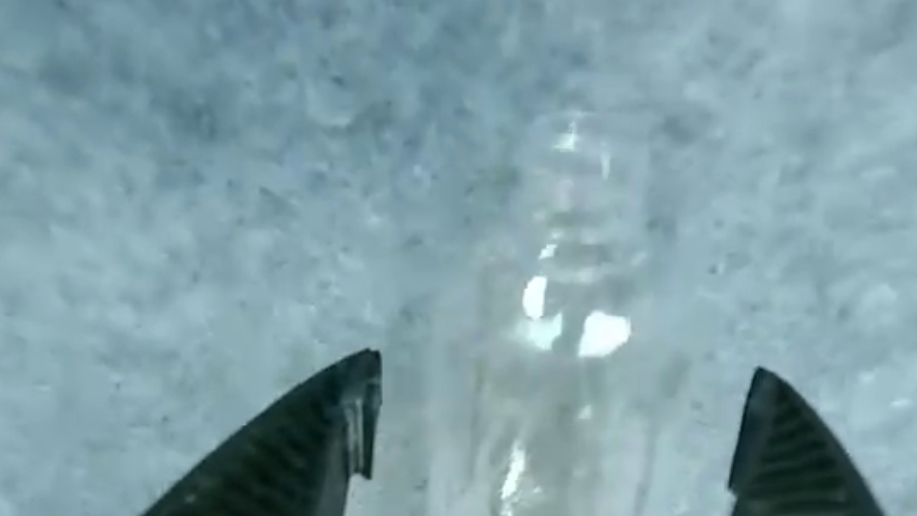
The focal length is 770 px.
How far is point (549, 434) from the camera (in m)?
0.156
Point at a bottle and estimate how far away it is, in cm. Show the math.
Pixel: (557, 380)
Edge pixels: (429, 378), (682, 378)
Size in pixels = 682 - 429 = 253 px
Physical size: about 4.8 cm
Distance = focal length * physical size / size in pixels = 770 * 4.8 / 253 = 14.6 cm
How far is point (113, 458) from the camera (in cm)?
16.9
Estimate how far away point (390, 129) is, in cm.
12.7
